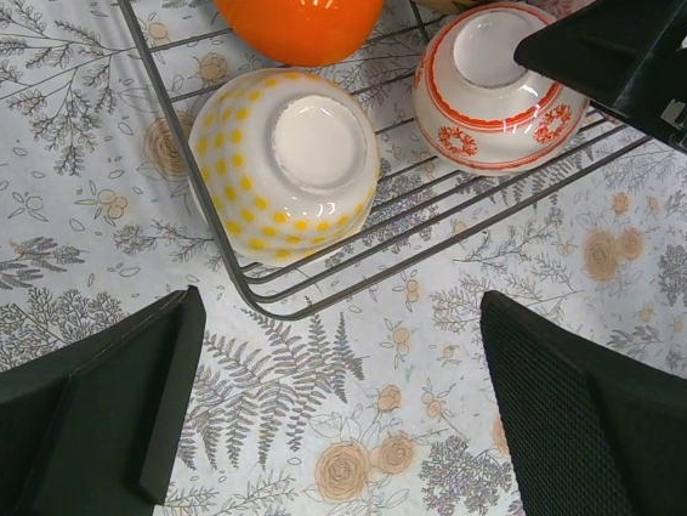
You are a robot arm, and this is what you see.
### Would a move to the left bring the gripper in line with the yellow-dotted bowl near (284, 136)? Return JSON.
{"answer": true}

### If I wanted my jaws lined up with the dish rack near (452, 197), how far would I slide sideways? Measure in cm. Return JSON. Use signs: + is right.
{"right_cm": 8}

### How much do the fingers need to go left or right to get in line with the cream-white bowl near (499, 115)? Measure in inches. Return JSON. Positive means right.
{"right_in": 4}

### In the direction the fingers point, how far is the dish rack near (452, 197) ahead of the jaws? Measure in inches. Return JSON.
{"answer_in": 8}

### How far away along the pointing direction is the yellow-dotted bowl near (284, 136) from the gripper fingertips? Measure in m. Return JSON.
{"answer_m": 0.13}

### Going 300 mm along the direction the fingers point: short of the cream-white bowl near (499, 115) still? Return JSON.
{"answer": false}

